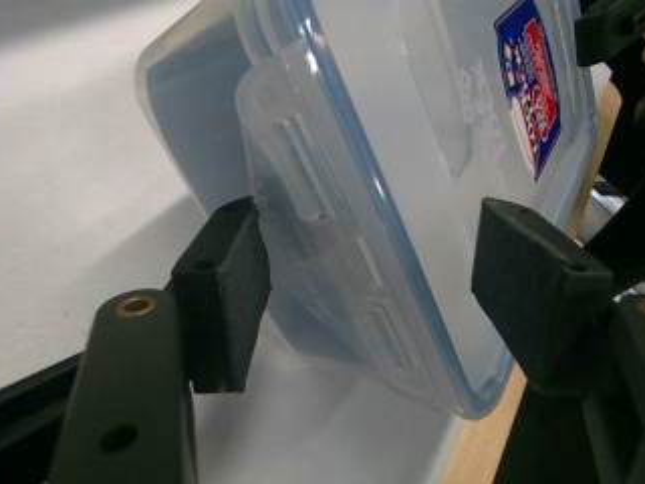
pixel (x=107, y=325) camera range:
3 in
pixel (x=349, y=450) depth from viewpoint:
6 in
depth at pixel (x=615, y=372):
3 in
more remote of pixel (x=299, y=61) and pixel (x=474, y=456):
pixel (x=474, y=456)
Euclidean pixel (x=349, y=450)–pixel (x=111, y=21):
8 in
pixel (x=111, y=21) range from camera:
8 in
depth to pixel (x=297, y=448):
6 in
